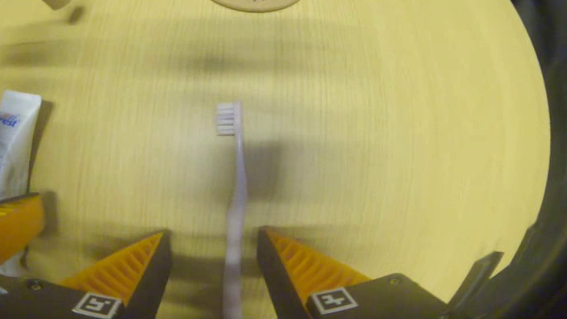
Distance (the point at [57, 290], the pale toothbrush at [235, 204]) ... 10.7cm.
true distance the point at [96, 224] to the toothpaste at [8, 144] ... 8.5cm.
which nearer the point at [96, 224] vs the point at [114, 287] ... The point at [114, 287].
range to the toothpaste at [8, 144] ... 9.2cm.
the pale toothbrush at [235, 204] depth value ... 14.8cm.
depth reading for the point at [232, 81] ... 15.0cm.
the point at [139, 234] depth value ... 14.0cm.
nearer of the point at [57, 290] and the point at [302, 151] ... The point at [57, 290].
